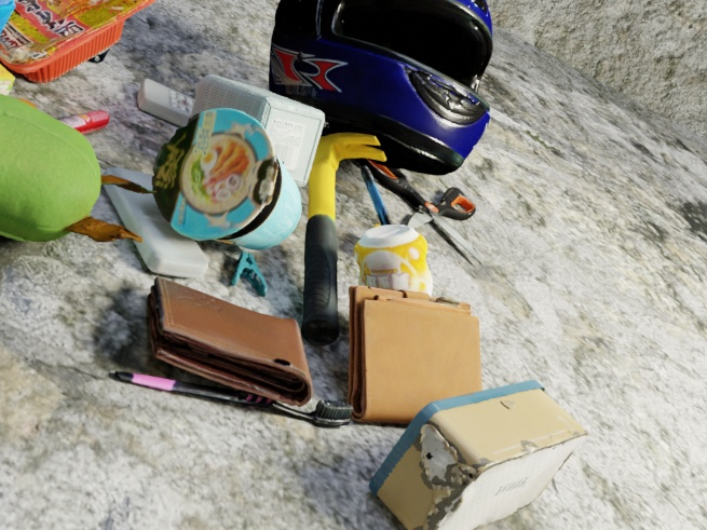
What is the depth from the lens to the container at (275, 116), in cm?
97.7
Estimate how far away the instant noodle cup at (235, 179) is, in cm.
85.0
